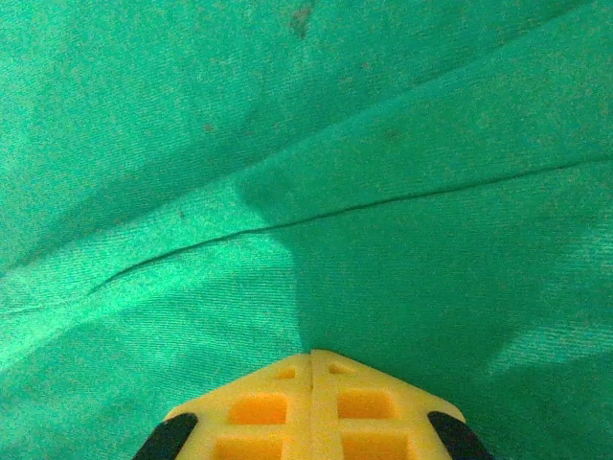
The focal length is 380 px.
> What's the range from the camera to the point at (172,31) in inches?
4
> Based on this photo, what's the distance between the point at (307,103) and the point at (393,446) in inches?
3
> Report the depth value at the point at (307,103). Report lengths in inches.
3
